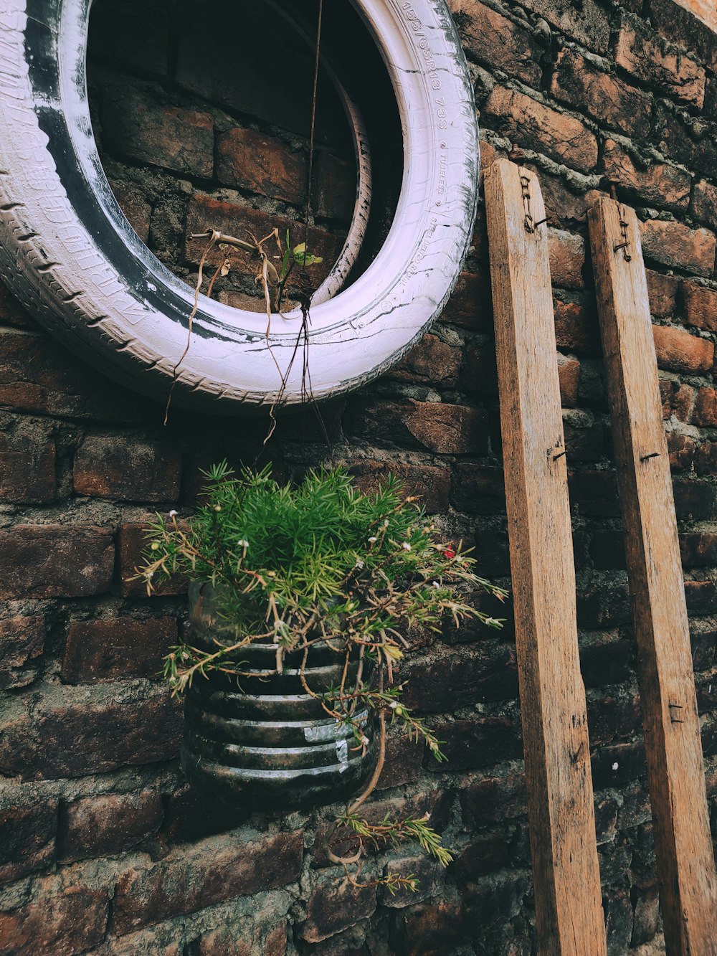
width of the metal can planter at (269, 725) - 180 millimeters
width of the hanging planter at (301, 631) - 324 millimeters
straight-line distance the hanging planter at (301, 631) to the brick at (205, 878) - 440 millimeters
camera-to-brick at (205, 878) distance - 948 millimeters
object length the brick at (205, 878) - 233 millimeters
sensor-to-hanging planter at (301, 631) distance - 704 millimeters
